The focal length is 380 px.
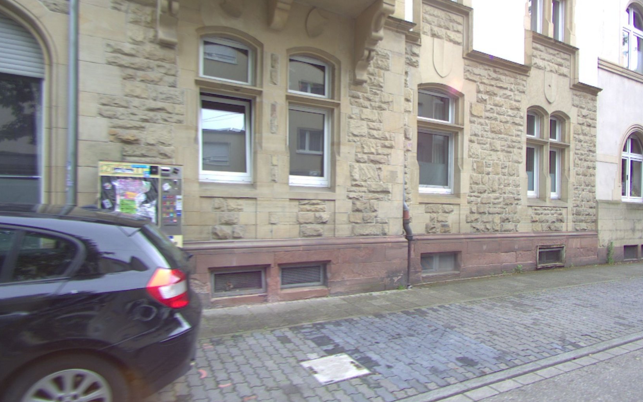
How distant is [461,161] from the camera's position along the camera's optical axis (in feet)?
25.9

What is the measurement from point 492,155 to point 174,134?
648 centimetres

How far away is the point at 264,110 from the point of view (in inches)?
227

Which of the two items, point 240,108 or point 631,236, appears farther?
point 631,236

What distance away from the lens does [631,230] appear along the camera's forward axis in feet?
35.7

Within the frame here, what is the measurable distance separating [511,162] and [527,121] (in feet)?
5.21

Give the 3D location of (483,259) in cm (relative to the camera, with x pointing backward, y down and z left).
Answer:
(-812, 123, -352)

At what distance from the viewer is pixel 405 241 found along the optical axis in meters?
6.83

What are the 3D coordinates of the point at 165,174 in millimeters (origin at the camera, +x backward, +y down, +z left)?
(-4857, -314, 1904)

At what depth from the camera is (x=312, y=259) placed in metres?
5.99

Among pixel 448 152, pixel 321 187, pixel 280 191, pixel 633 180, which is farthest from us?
pixel 633 180

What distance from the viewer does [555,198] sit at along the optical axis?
9373 mm

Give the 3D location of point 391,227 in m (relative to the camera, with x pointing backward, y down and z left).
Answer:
(-6.76, 0.46, -1.24)

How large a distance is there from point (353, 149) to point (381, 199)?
0.98 m

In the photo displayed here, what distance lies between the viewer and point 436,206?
298 inches

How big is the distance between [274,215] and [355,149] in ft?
5.70

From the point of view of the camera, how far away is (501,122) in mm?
8435

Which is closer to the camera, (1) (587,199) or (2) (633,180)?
(1) (587,199)

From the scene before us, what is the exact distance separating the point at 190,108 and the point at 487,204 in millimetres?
6229

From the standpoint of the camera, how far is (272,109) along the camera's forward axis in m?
5.82

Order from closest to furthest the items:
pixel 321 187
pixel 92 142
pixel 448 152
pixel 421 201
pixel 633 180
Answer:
pixel 92 142 → pixel 321 187 → pixel 421 201 → pixel 448 152 → pixel 633 180

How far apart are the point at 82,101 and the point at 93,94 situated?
0.15m

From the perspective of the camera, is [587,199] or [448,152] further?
[587,199]
